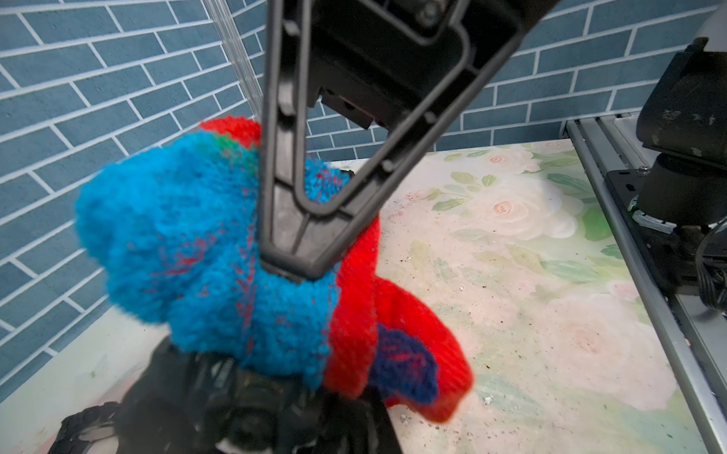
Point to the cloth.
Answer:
(188,252)

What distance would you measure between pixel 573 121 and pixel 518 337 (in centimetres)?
47.0

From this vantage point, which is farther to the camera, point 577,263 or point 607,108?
point 607,108

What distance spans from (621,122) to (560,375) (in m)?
0.47

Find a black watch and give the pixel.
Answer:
(220, 389)

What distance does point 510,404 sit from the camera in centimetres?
19.6

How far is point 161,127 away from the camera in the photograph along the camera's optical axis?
0.53 meters

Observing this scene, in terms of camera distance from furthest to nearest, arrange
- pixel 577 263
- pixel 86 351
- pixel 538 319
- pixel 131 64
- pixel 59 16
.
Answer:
1. pixel 131 64
2. pixel 59 16
3. pixel 86 351
4. pixel 577 263
5. pixel 538 319

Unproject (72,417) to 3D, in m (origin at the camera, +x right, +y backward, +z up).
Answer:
(-0.274, -0.244, -0.157)

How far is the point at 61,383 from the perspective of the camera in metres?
0.33

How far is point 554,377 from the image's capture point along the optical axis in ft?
0.66

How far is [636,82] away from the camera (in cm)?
42.6

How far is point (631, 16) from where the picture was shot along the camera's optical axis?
386mm

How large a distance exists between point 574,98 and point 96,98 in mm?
842

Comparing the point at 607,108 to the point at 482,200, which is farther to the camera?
the point at 607,108

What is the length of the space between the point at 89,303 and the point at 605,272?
0.74 metres

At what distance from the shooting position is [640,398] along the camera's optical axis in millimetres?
181

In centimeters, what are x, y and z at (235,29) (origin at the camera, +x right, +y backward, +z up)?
(-29.3, -62.4, 49.1)

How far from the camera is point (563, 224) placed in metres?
0.31
